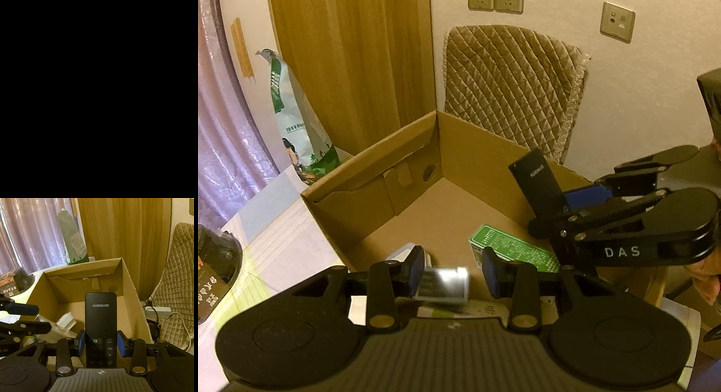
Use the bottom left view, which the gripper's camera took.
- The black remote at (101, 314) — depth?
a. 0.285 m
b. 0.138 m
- b. 0.138 m
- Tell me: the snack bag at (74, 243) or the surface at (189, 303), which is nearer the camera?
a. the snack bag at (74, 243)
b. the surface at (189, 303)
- a. the snack bag at (74, 243)
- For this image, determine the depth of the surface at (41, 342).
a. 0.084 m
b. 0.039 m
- a. 0.084 m
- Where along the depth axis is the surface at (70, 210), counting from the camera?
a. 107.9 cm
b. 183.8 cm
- a. 107.9 cm
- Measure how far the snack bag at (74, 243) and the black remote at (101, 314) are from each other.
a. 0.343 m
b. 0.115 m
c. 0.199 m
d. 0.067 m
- a. 0.343 m
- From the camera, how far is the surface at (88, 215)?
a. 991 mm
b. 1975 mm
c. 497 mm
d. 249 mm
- c. 497 mm
